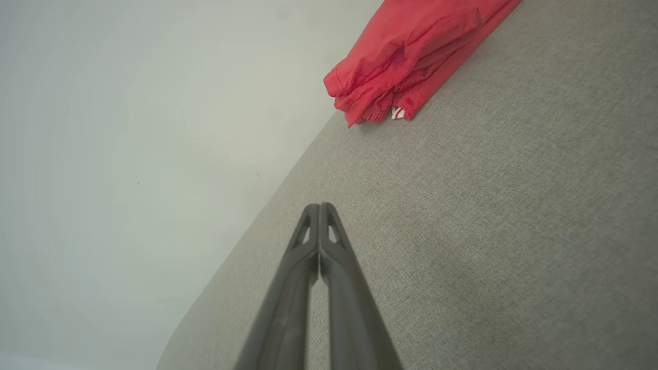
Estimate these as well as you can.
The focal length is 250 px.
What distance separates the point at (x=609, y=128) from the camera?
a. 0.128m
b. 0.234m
a
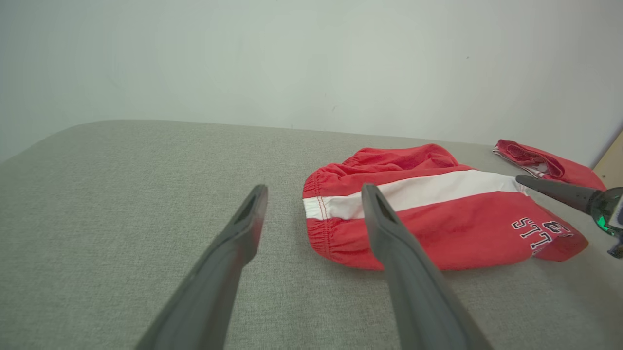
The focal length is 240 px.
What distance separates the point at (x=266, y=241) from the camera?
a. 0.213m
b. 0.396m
a
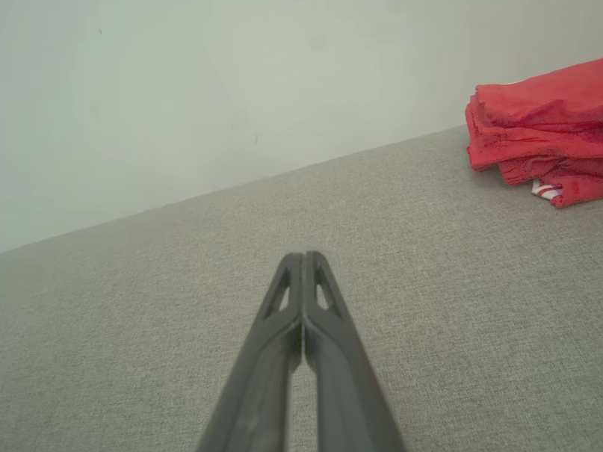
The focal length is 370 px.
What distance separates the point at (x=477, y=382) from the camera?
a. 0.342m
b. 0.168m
b
